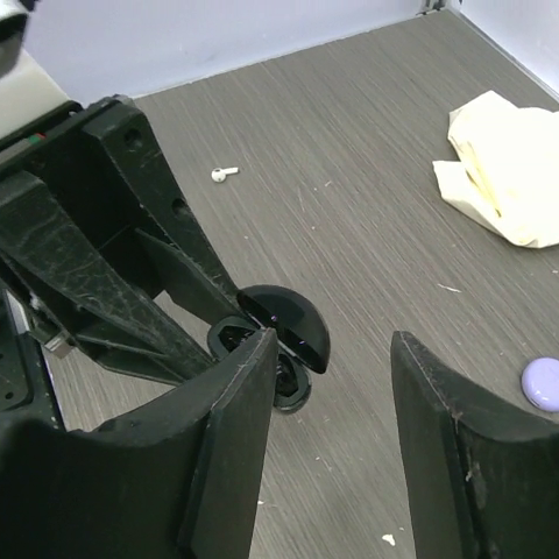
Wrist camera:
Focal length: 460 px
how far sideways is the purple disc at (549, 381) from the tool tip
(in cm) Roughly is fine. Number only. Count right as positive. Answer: +19
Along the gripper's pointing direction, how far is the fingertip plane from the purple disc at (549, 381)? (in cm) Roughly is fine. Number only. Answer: 11
